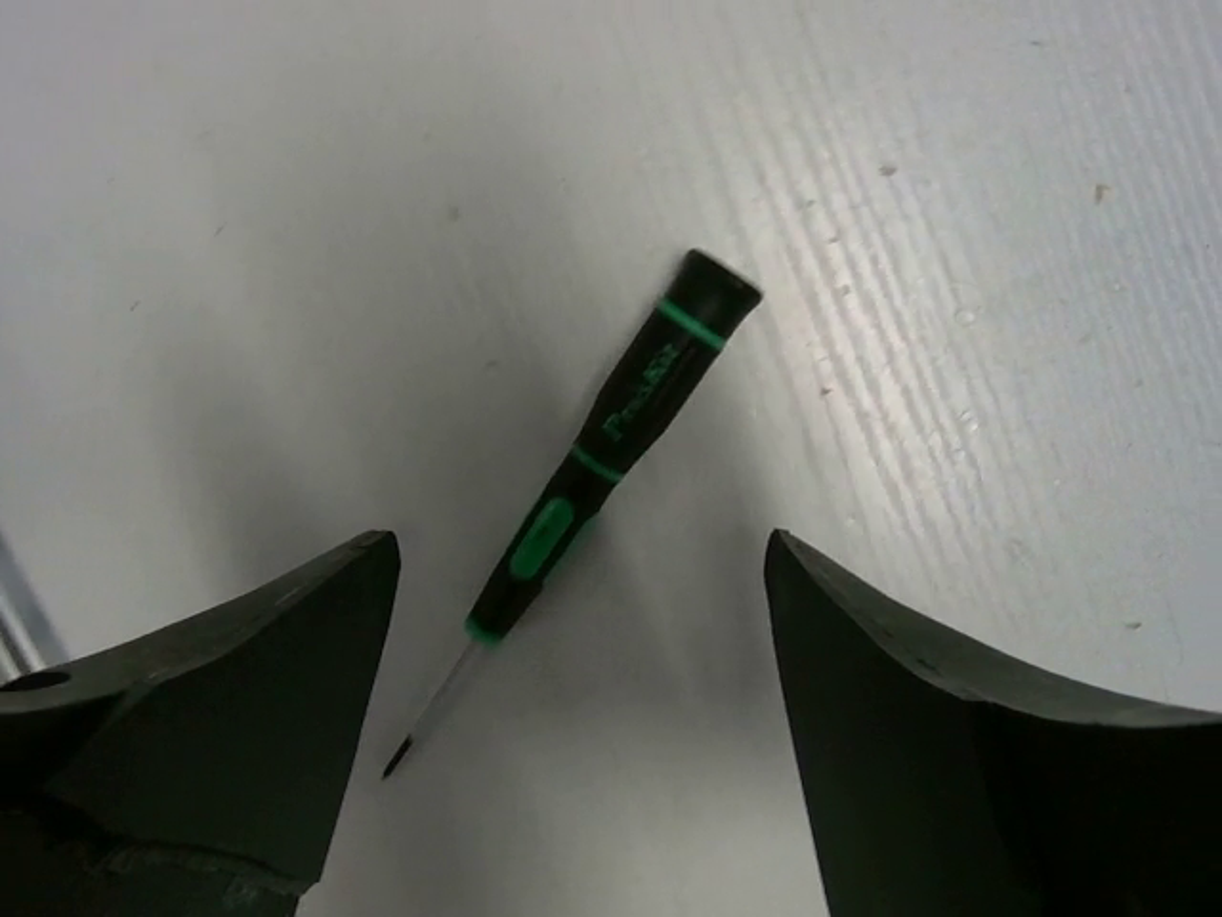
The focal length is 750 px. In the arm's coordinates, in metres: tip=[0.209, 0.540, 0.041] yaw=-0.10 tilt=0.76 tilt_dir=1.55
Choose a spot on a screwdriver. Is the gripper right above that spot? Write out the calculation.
Screwdriver: at (697, 314)
Going straight down, the gripper lands at: (588, 536)
Error right in the picture ≈ 0.022 m
Error up in the picture ≈ 0.047 m
Picture right, in the arm's axes = (cos(yaw), sin(yaw)) = (cos(-0.10), sin(-0.10)) = (0.995, -0.100)
Picture up, in the arm's axes = (-sin(yaw), cos(yaw)) = (0.100, 0.995)
Move = error right × picture right + error up × picture up = 0.022 × (0.995, -0.100) + 0.047 × (0.100, 0.995) = (0.027, 0.045) m
Target = tip + move = (0.209, 0.540) + (0.027, 0.045) = (0.236, 0.585) m
Length of the move = √(0.027² + 0.045²) = 0.052 m
Lined up (within 0.02 m)? 0.052 ≥ 0.02, so no
